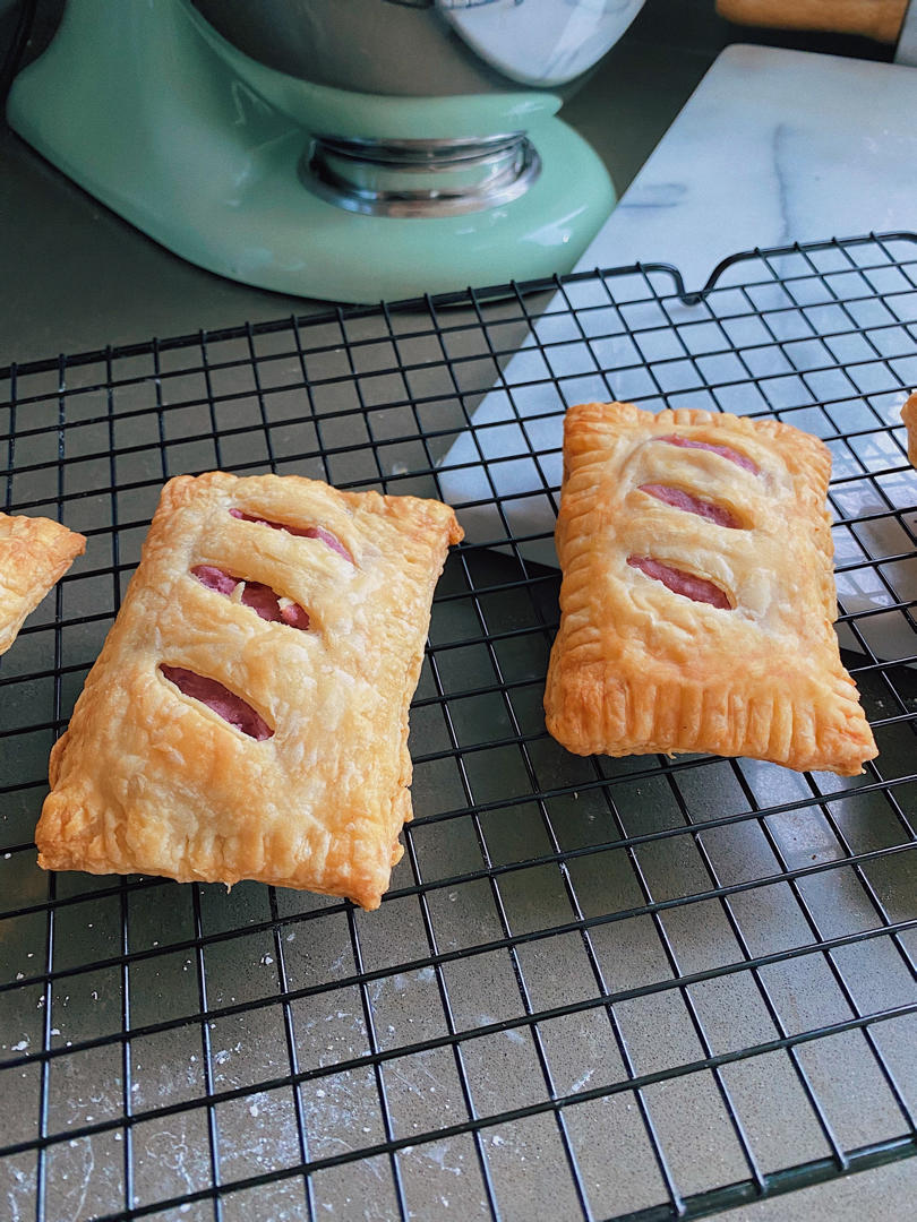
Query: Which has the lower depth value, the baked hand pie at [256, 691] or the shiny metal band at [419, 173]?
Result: It's the baked hand pie.
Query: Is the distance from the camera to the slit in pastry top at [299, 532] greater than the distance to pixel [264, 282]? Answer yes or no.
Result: No
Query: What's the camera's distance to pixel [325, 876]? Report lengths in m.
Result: Looks like 0.458 m.
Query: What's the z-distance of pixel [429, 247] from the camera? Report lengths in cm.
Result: That's 73.0 cm.
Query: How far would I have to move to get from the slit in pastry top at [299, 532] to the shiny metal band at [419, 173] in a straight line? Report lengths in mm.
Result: About 260 mm, straight-line.
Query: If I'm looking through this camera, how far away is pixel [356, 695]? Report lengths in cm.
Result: 48.3 cm or so.
